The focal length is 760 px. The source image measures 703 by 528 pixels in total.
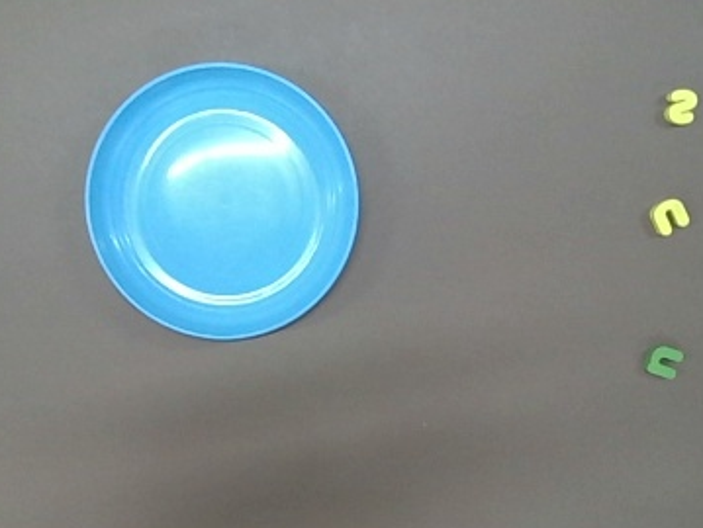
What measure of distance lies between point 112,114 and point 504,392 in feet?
1.20

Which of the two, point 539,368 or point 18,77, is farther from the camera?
point 539,368

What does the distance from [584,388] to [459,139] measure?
217 mm

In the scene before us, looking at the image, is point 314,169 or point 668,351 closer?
point 314,169

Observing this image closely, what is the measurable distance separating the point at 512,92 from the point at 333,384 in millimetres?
255

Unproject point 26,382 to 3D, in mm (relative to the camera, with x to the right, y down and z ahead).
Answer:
(-253, 92, 568)

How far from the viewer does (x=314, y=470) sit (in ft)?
1.94

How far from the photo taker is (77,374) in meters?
0.57

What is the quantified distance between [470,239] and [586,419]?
172 millimetres

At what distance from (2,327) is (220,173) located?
0.21m

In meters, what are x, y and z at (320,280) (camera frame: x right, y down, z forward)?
(-0.024, 0.013, 0.561)

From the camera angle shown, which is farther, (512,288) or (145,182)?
(512,288)

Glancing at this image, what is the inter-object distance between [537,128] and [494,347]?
0.17 m

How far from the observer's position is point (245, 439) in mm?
586

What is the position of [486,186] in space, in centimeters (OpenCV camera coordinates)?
(10.0, -5.7, 58.6)

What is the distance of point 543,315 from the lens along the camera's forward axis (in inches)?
23.52

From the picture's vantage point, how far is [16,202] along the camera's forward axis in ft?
1.83

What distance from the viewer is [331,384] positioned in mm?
588

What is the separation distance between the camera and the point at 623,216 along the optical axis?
23.48 inches

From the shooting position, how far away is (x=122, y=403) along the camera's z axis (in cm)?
57.6

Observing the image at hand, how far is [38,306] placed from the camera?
565mm
